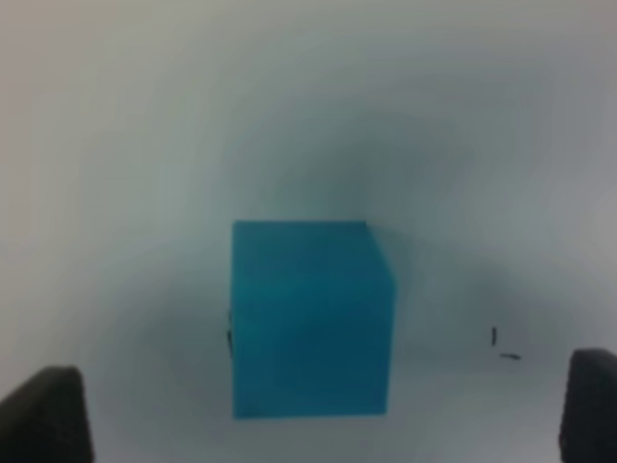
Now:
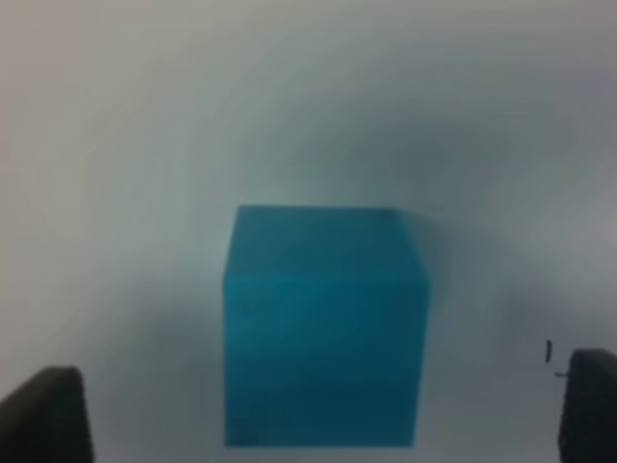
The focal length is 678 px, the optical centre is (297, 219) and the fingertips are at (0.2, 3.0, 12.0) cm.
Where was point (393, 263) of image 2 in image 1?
[367, 267]
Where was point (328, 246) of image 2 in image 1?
[312, 253]
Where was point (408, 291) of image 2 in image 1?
[379, 293]
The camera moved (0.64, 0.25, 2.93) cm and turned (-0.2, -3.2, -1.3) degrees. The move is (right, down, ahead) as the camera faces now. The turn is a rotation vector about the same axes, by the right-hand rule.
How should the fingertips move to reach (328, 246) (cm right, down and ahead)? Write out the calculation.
Same point in image 1: (312, 253)
Lens distortion: small
Without the rotation = (312, 253) rotated by (0.2, 3.2, 1.3) degrees = (349, 251)
Disparity in x = 349 - 328 = 21 px
Pixels from centre = 349 - 297 = 52 px
Depth = (focal length * move right - pixels from centre * move ahead) / disparity = (678 * 0.64 - 52 * 2.93) / 21 = (433.92 - 152.36) / 21 = 281.56 / 21 = 13.4 cm
Right of the camera = (x - centre x) * depth / focal length = (328 - 297) * 13.4 / 678 = 0.6 cm
Down from the camera = (y - centre y) * depth / focal length = (246 - 219) * 13.4 / 678 = 0.5 cm
Offset = (right, down, depth) - fingertips = (0.6, 0.5, 13.4) - (0.2, 3.0, 12.0) = (0.4, -2.5, 1.4) cm
Between the fingers? no
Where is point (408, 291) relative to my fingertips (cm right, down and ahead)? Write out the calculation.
Same point in image 1: (379, 293)
Lens distortion: small
Without the rotation = (379, 293) rotated by (0.2, 3.2, 1.3) degrees = (416, 293)
Disparity in x = 416 - 408 = 8 px, too small to triangulate
Depth by eye ~ 12.9 cm
Right of the camera = (x - centre x) * depth / focal length = (408 - 297) * 12.9 / 678 = 2.1 cm
Down from the camera = (y - centre y) * depth / focal length = (291 - 219) * 12.9 / 678 = 1.4 cm
Offset = (right, down, depth) - fingertips = (2.1, 1.4, 12.9) - (0.2, 3.0, 12.0) = (1.9, -1.6, 0.9) cm
Between the fingers? maybe
